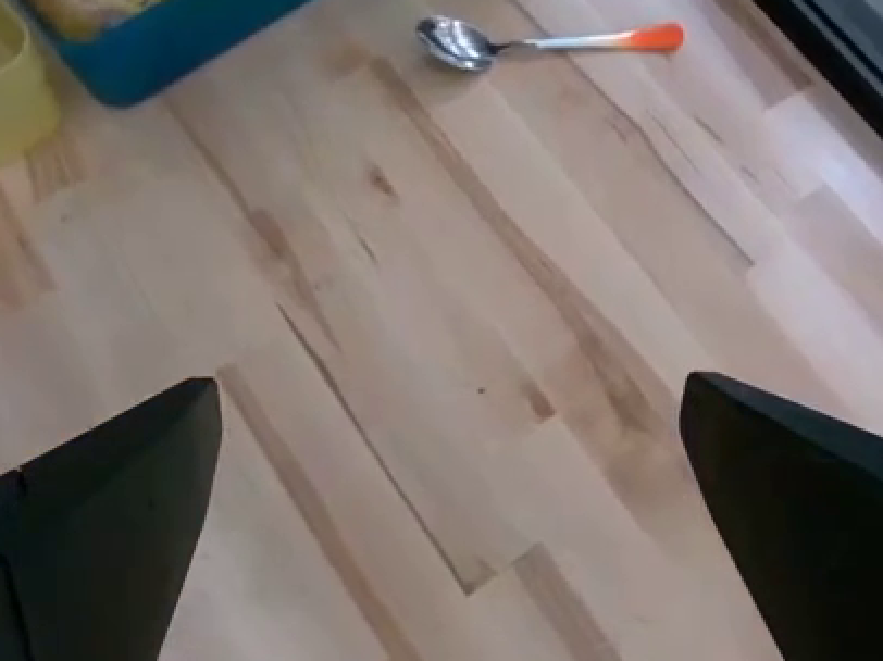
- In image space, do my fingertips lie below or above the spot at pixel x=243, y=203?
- In the image, the fingertips are below the spot at pixel x=243, y=203.
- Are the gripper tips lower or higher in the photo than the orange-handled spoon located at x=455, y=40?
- The gripper tips are lower in the photo.
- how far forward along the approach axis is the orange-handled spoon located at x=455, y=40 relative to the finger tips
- I'd say 33.5 centimetres.
